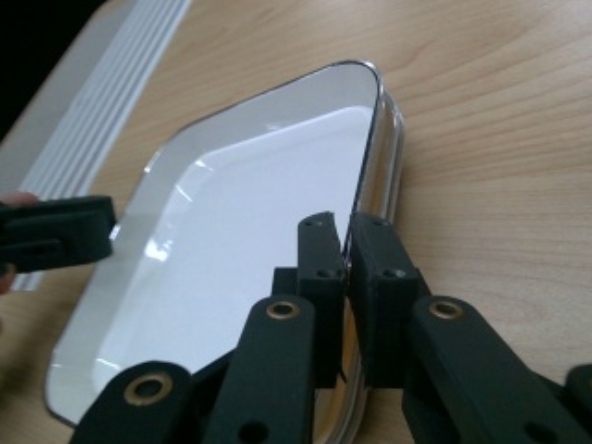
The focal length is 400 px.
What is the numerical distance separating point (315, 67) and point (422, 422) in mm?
211

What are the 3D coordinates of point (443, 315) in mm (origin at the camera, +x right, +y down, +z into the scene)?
(25, 16, 68)

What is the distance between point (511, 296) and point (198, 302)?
0.412 feet

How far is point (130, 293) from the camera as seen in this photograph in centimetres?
20.7

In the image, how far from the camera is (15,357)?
0.26 metres

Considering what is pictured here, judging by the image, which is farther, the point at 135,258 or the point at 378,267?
the point at 135,258

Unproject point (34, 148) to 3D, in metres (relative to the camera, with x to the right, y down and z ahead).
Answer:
(-0.311, -0.087, 0.484)

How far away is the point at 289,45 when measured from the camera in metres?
0.27

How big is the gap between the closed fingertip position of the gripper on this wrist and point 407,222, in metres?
0.05

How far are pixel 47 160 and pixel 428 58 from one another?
1.345 ft

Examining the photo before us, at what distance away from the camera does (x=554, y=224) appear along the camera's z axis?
12.4cm

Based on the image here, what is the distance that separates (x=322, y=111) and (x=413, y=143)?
45 mm

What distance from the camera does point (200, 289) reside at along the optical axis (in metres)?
0.18

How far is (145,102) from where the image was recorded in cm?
35.8

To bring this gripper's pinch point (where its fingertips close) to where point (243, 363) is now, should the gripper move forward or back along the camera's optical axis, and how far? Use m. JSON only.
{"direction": "back", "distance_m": 0.054}

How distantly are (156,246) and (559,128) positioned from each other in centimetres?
19.1

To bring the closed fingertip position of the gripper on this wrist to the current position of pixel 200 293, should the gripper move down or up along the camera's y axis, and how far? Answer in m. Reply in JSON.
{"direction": "down", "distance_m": 0.024}

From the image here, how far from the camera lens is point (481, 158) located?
14.9 centimetres

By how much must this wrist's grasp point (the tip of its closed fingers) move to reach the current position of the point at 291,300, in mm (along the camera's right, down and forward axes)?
(-13, 6, -39)

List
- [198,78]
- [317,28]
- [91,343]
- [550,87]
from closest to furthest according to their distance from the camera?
[550,87] → [91,343] → [317,28] → [198,78]

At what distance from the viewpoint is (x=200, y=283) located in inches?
7.34

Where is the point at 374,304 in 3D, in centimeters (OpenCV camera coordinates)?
(1.5, 1.5, 7.5)

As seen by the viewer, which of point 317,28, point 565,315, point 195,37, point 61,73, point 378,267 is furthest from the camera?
point 61,73

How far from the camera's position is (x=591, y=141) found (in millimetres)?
130

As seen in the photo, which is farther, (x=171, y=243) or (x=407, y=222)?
(x=171, y=243)

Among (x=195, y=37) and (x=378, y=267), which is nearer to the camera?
(x=378, y=267)
